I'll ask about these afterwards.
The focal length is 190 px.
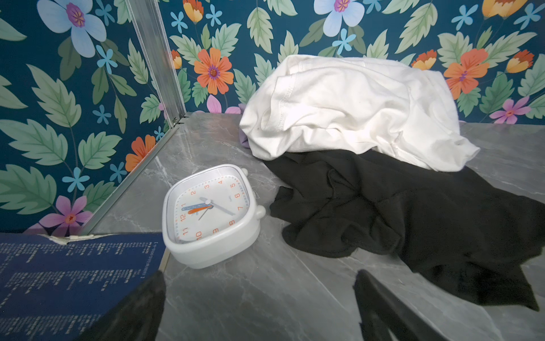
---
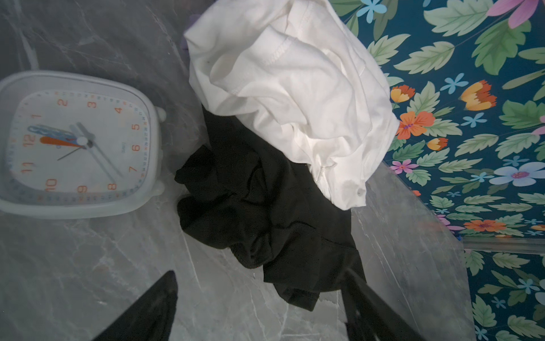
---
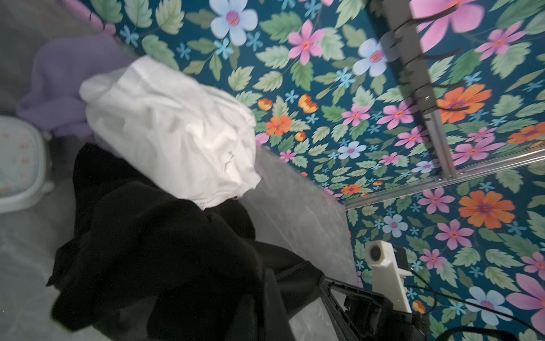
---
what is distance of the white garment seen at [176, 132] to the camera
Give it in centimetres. It's roughly 28.9 cm from the lens.
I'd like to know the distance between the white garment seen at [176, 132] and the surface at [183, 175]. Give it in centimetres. Estimated: 6.3 cm.
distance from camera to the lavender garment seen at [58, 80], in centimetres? Close to 28.6 cm.
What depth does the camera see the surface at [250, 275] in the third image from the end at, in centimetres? Approximately 18.3 cm.
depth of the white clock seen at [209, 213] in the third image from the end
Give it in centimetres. I'd estimate 19.0 cm.
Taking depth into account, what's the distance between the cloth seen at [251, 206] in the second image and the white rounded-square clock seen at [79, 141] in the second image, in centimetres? Estimated: 14.5 cm.
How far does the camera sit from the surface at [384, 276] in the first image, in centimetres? The surface at [384, 276] in the first image sits about 17.7 cm away.
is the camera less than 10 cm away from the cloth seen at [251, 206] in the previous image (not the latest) No.
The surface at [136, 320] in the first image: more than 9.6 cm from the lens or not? No.
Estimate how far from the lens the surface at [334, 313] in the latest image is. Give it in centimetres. 22.6 cm from the camera.
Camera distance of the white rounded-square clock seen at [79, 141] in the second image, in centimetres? It's about 13.2 cm away.
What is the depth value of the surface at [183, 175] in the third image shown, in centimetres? Approximately 29.3 cm.
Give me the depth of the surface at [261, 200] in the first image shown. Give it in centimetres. That's 25.0 cm.
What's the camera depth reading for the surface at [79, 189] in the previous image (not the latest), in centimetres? 12.6 cm or so.
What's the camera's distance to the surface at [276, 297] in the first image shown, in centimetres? About 16.8 cm.
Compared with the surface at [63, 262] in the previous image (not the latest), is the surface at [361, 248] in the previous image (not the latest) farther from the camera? Yes.
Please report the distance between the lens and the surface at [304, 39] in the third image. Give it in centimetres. I'd estimate 37.9 cm.
